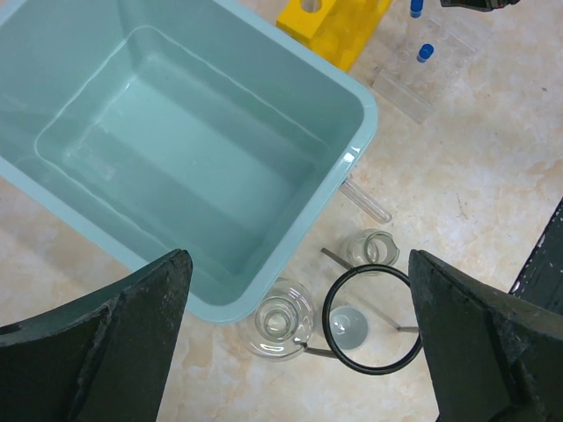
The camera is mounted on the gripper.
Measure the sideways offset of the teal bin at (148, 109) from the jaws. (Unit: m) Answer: Around 0.170 meters left.
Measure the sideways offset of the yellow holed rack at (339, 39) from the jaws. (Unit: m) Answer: Around 0.048 meters right.
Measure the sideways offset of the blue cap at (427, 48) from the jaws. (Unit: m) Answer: Around 0.158 meters right.
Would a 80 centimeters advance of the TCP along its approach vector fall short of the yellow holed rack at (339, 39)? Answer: No
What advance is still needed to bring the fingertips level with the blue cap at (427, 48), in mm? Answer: 368 millimeters in the pointing direction.
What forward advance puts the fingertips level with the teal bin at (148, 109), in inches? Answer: 11.1 inches or so.
